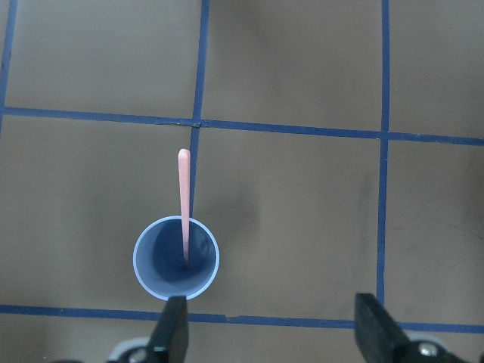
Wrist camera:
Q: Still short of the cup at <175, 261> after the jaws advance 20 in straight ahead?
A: no
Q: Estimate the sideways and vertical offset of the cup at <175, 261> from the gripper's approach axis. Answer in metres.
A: left: 0.095 and down: 0.062
